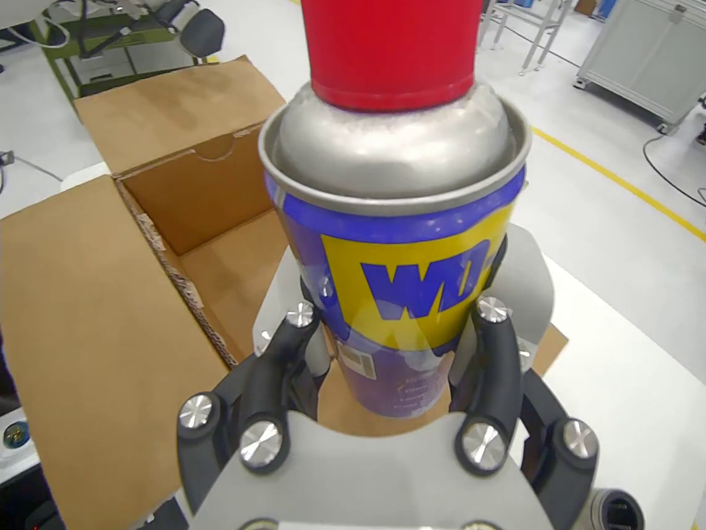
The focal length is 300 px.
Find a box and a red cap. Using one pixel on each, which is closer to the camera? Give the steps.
Box: pixel (136, 281), depth ≈ 23.1 cm
Red cap: pixel (391, 0), depth ≈ 4.5 cm
Comparison: 4.5 < 23.1
Closer to the camera: red cap
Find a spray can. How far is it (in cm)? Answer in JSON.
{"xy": [396, 172], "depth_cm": 5.7}
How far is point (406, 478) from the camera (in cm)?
5.3
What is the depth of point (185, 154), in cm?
33.8
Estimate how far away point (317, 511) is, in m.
0.049
